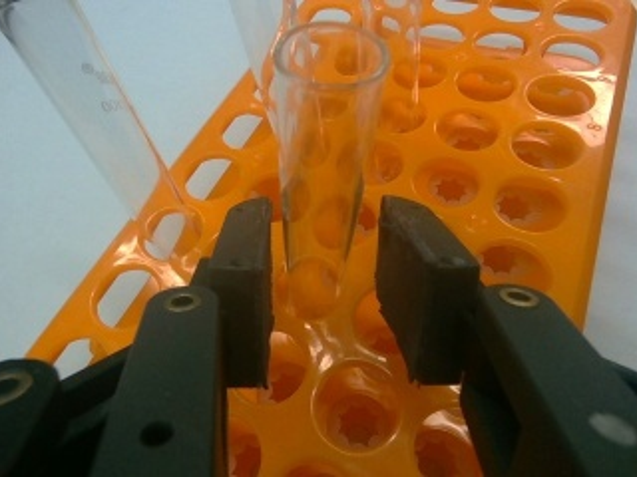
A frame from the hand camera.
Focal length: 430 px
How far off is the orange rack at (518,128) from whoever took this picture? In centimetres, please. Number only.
13.5
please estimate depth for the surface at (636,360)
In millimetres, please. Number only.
145
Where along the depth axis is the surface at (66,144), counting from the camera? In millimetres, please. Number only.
224
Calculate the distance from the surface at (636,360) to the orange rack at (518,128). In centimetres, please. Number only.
8.5
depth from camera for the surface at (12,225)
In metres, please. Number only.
0.197
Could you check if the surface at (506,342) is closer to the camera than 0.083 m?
Yes
